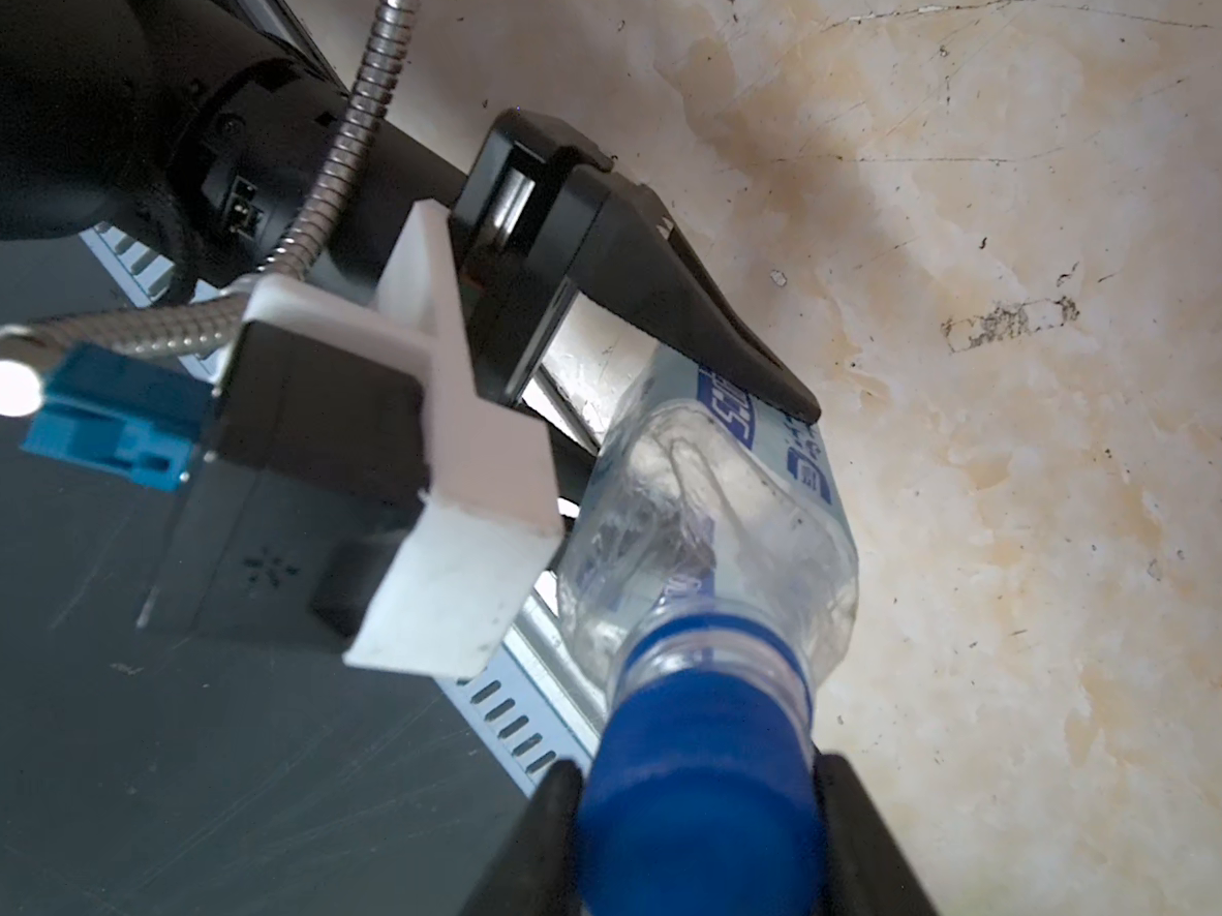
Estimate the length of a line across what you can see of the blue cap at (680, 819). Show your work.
Physical size: about 2.7 cm
Endpoints: (576, 824), (818, 814)
Apparent size = sqrt((818 - 576)^2 + (824 - 814)^2) = 242 px
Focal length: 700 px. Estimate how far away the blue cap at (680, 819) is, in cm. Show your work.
Depth = focal length * physical size / apparent size = 700 * 2.7 / 242 = 7.8 cm
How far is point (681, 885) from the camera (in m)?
0.075
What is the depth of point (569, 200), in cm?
15.5
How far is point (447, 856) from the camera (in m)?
0.364
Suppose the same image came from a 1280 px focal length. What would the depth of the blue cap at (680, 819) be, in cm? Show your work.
Depth = focal length * physical size / apparent size = 1280 * 2.7 / 242 = 14.3 cm
